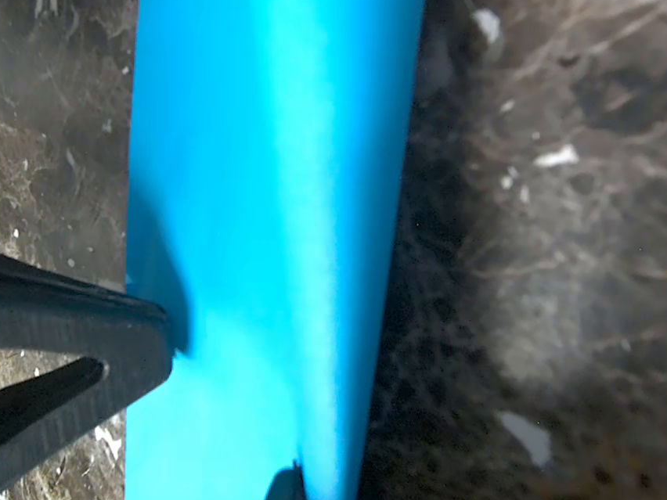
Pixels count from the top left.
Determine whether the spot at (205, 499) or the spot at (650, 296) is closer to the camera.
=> the spot at (650, 296)
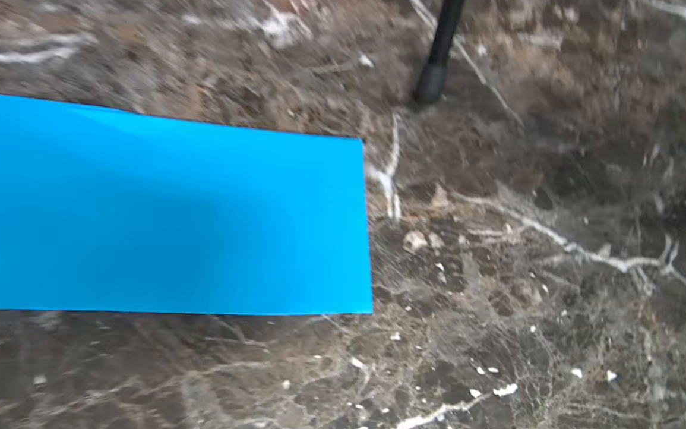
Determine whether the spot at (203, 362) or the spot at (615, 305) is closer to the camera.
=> the spot at (203, 362)
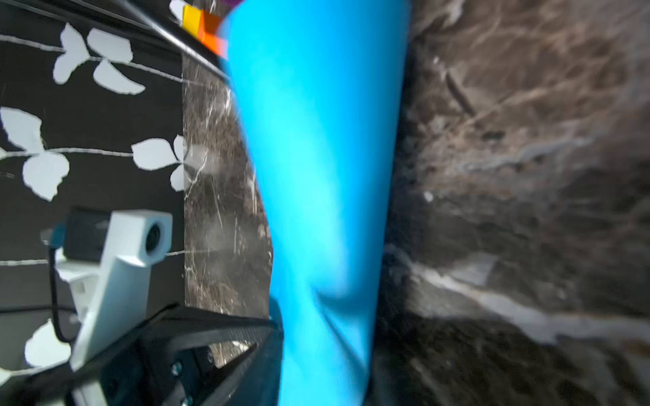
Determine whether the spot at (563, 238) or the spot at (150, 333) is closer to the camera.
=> the spot at (563, 238)
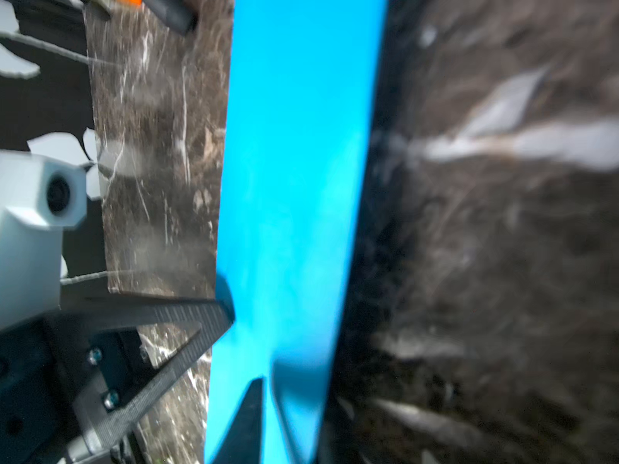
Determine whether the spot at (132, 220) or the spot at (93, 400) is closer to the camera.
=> the spot at (93, 400)
